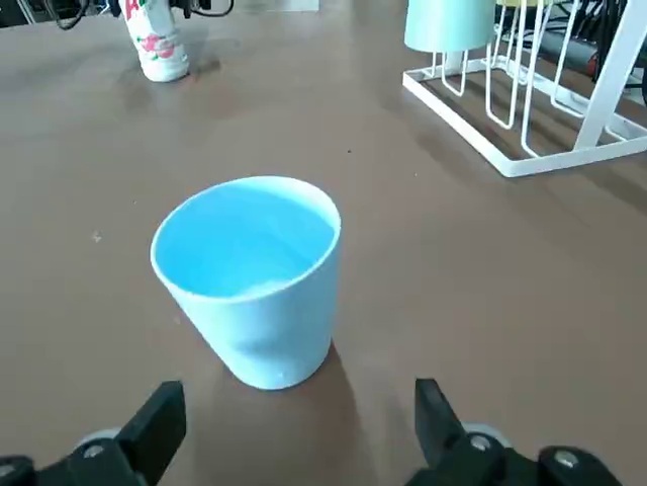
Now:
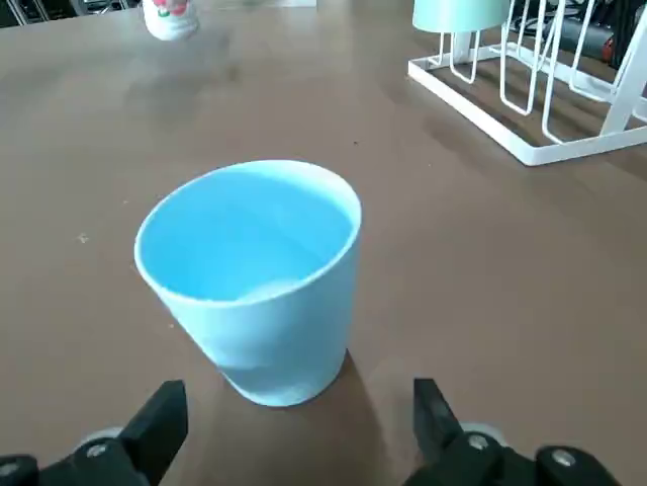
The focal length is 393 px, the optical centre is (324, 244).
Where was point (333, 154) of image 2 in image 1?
[328, 162]
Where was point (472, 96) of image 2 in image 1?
[460, 108]
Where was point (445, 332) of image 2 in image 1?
[420, 328]
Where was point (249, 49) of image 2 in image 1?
[251, 54]
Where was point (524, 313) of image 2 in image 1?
[491, 312]
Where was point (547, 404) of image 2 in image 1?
[503, 391]
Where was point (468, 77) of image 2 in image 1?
[457, 89]
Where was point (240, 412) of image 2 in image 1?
[238, 394]
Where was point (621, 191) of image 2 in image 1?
[588, 203]
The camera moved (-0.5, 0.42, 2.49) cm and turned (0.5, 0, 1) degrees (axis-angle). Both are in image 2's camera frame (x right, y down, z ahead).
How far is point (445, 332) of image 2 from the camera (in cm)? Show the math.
Match in image 1: (420, 328)
Lens distortion: small
Corrected for the turn = (420, 328) rotated by (-0.5, 0, -1) degrees = (422, 330)
Shift in x = 422 − 445 = -23 px
Pixels from centre = 422 − 324 = 98 px
Depth = (focal length × move right − pixels from centre × move ahead) ÷ shift = (393 × (-0.5) − 98 × 2.49) ÷ (-23) = (-196.5 − 244.02) ÷ (-23) = -440.52 ÷ (-23) = 19.2 cm
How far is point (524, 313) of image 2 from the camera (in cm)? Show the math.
Match in image 1: (491, 312)
Lens distortion: small
Corrected for the turn = (491, 312) rotated by (-0.5, 0, -1) degrees = (492, 313)
Shift in x = 492 − 524 = -32 px
Pixels from centre = 492 − 324 = 168 px
Depth = (focal length × move right − pixels from centre × move ahead) ÷ shift = (393 × (-0.5) − 168 × 2.49) ÷ (-32) = (-196.5 − 418.32) ÷ (-32) = -614.82 ÷ (-32) = 19.2 cm
